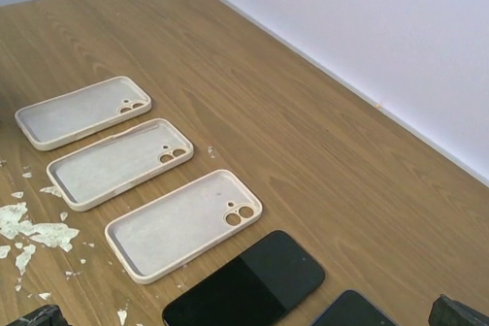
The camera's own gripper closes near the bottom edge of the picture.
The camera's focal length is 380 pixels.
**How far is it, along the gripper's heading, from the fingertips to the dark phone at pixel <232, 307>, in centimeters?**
The axial distance from the jaws to the dark phone at pixel <232, 307> is 18.5 centimeters.

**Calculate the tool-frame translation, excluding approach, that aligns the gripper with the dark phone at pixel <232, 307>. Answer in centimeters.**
To line the gripper up with the dark phone at pixel <232, 307> in its own frame, it should move 1.6 centimeters to the left and 16.5 centimeters down.

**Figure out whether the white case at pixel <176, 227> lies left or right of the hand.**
Aligning the TCP with the white case at pixel <176, 227> requires a shift to the left.

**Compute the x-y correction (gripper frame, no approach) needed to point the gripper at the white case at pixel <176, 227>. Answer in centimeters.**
To line the gripper up with the white case at pixel <176, 227> in its own frame, it should move 7.5 centimeters to the left and 12.7 centimeters down.

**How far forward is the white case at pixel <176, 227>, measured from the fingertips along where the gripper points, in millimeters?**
Along the tool axis, the white case at pixel <176, 227> sits beyond the tool tip by 257 millimeters.

